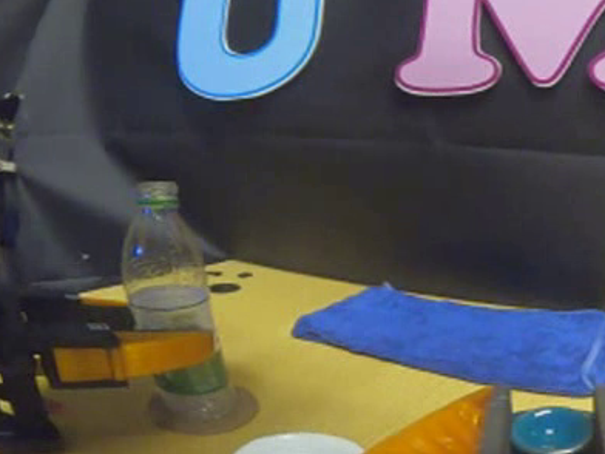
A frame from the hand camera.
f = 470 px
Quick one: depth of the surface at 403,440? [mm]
107 mm.

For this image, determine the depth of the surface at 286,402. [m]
Roughly 0.369 m.

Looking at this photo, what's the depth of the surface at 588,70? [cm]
I'd say 37.3 cm.

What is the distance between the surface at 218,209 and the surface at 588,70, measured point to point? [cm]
About 62.5 cm, straight-line.

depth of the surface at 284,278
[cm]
72.0 cm, roughly.

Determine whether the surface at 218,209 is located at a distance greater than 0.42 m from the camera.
yep

